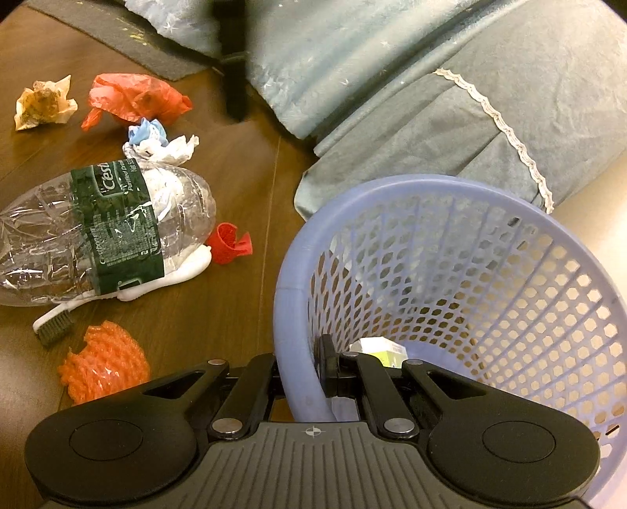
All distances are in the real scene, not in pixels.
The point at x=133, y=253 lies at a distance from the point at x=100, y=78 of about 22.2 centimetres.
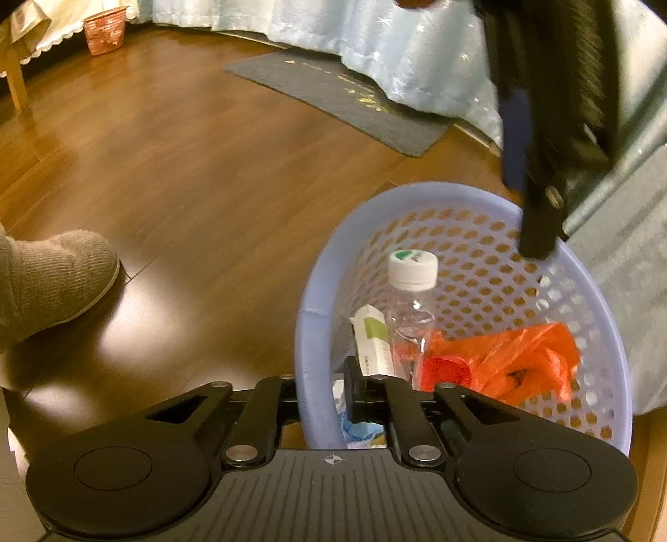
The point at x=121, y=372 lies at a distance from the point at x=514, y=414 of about 31.0 centimetres.
